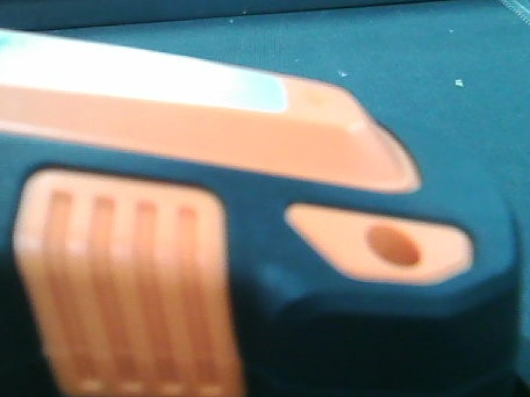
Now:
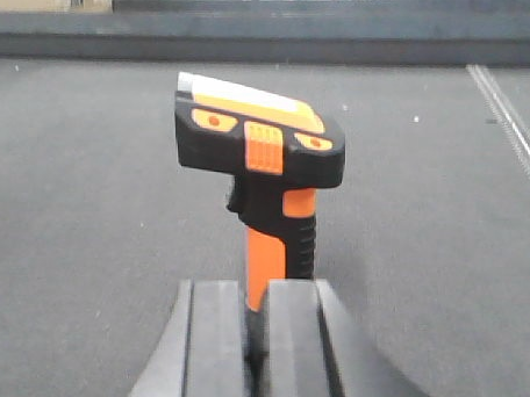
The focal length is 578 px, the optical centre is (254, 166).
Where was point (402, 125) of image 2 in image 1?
[442, 96]
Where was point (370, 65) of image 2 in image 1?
[361, 8]
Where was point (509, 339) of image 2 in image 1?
out of view
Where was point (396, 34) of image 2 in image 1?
out of view
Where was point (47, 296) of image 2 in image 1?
out of view
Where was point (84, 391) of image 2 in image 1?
out of view
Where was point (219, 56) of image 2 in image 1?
[147, 15]
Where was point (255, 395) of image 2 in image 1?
out of view
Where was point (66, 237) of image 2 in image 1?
out of view
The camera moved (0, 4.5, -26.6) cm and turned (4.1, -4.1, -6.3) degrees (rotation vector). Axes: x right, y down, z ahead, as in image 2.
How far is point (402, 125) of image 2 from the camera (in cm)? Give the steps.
Same point in image 1: (442, 96)
Lens distortion: small
Without the rotation = (442, 96) rotated by (-4.1, 4.1, 6.3) degrees = (492, 160)
Parallax in x = 492 − 402 = 90 px
Pixels from centre = 492 − 254 = 238 px
Depth = (focal length × move right − pixels from centre × move ahead) / parallax = (578 × 0 − 238 × (-26.6)) / 90 = (0 − (-6330.8)) / 90 = 6330.8 / 90 = 70.3 cm
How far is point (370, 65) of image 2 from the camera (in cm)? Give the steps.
Same point in image 1: (361, 8)
Lens distortion: small
Without the rotation = (361, 8) rotated by (-4.1, 4.1, 6.3) degrees = (417, 64)
Parallax in x = 417 − 370 = 47 px
Pixels from centre = 417 − 254 = 163 px
Depth = (focal length × move right − pixels from centre × move ahead) / parallax = (578 × 0 − 163 × (-26.6)) / 47 = (0 − (-4335.8)) / 47 = 4335.8 / 47 = 92.3 cm
